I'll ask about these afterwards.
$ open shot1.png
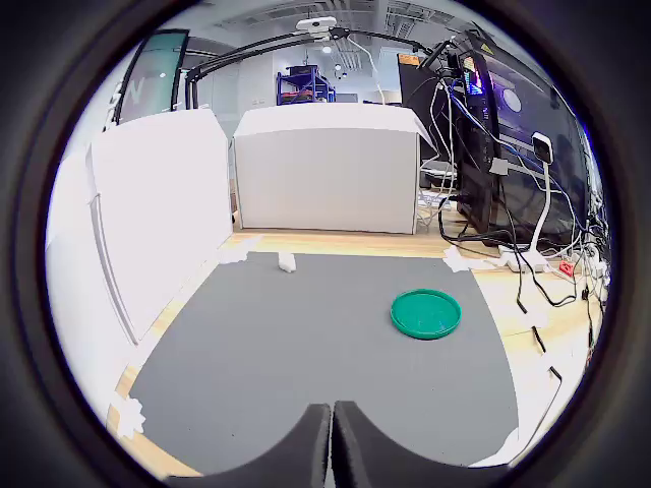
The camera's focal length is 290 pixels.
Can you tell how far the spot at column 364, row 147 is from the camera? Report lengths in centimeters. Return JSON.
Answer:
{"estimate_cm": 46}
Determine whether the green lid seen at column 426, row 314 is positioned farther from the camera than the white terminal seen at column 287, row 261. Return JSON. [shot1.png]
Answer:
{"estimate": false}
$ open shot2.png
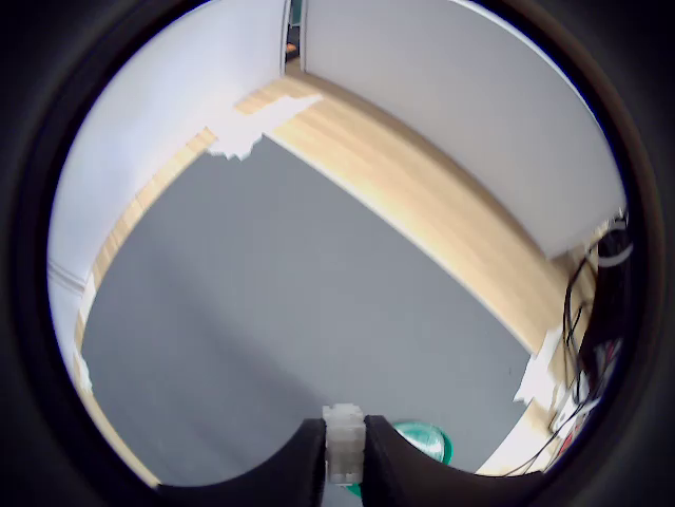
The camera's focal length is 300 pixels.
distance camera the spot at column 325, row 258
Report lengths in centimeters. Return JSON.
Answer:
{"estimate_cm": 21}
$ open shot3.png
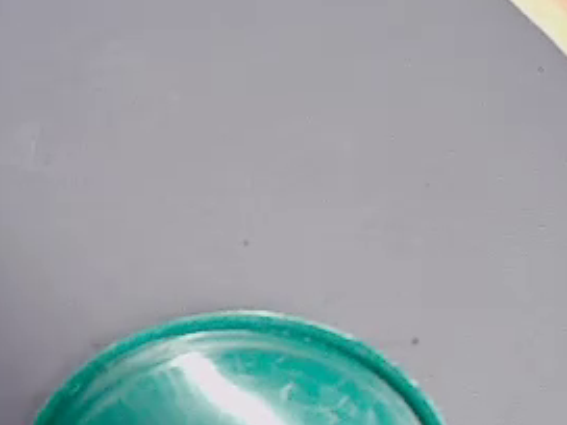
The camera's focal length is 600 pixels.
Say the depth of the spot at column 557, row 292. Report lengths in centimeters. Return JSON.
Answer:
{"estimate_cm": 12}
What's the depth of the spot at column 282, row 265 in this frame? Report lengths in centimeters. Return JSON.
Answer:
{"estimate_cm": 11}
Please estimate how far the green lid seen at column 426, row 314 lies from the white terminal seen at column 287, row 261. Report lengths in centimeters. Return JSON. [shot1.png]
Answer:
{"estimate_cm": 21}
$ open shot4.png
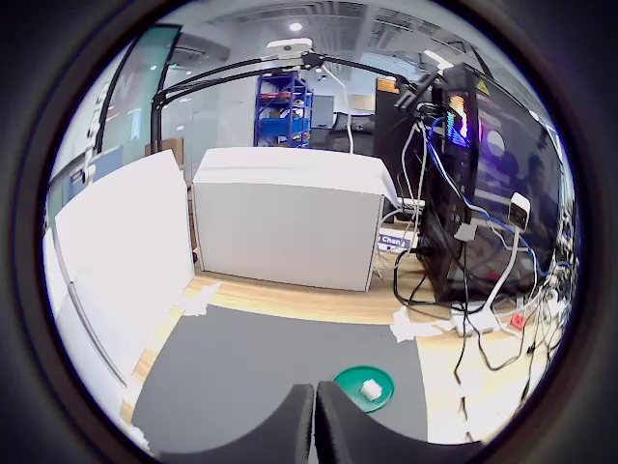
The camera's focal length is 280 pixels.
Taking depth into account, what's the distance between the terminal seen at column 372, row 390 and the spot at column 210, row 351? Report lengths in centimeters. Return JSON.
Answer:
{"estimate_cm": 24}
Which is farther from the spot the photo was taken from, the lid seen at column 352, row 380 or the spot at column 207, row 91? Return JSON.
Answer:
{"estimate": "spot at column 207, row 91"}
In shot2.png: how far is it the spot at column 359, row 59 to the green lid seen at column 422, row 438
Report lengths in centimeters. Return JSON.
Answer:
{"estimate_cm": 32}
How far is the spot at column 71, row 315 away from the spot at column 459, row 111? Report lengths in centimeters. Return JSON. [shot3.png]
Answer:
{"estimate_cm": 9}
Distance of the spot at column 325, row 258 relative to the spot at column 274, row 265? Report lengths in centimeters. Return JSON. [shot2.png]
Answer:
{"estimate_cm": 3}
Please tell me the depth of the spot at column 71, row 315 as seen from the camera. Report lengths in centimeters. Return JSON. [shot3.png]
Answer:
{"estimate_cm": 10}
